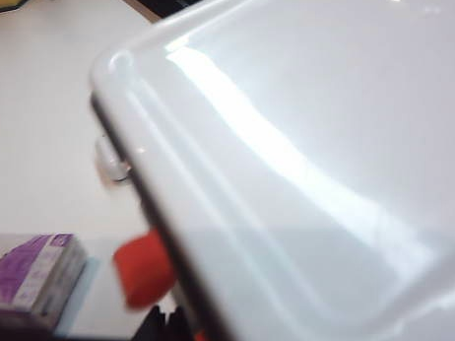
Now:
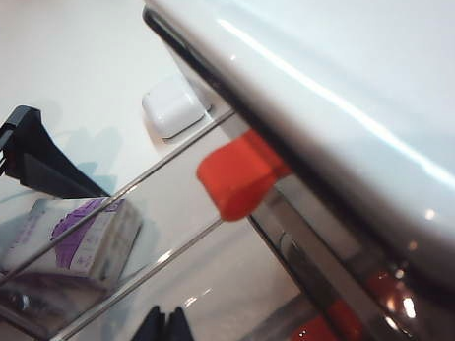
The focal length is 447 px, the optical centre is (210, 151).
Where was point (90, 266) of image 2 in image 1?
[32, 302]
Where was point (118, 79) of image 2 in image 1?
[70, 120]
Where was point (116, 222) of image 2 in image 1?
[62, 259]
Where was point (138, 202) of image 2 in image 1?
[85, 241]
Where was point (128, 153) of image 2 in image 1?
[76, 193]
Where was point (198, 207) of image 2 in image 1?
hidden
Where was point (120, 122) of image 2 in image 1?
[70, 162]
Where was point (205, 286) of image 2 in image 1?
hidden
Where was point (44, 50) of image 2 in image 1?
out of view
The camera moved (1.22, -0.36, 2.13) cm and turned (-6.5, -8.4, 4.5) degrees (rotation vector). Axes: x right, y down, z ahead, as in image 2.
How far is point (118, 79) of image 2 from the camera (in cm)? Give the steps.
Match in image 1: (70, 120)
Lens distortion: small
Corrected for the turn = (70, 120) rotated by (6.5, 8.4, -4.5) degrees = (134, 79)
Disparity in x = 134 - 118 = 16 px
Pixels from centre = 134 - 210 = -76 px
Depth = (focal length × move right - pixels from centre × move ahead) / disparity = (447 × 1.22 - (-76) × 2.13) / 16 = (545.34 - (-161.88)) / 16 = 707.22 / 16 = 44.2 cm
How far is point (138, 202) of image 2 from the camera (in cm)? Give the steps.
Match in image 1: (85, 241)
Lens distortion: small
Corrected for the turn = (85, 241) rotated by (6.5, 8.4, -4.5) degrees = (160, 194)
Disparity in x = 160 - 138 = 22 px
Pixels from centre = 160 - 210 = -50 px
Depth = (focal length × move right - pixels from centre × move ahead) / disparity = (447 × 1.22 - (-50) × 2.13) / 22 = (545.34 - (-106.5)) / 22 = 651.84 / 22 = 29.6 cm
